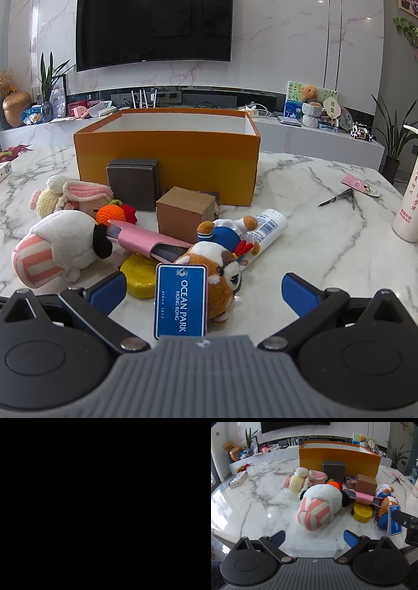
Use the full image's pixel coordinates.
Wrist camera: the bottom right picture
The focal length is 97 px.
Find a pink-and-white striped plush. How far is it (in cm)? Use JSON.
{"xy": [318, 506], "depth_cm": 15.5}
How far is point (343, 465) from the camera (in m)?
0.262
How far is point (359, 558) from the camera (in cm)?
5.6
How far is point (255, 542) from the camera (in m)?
0.083
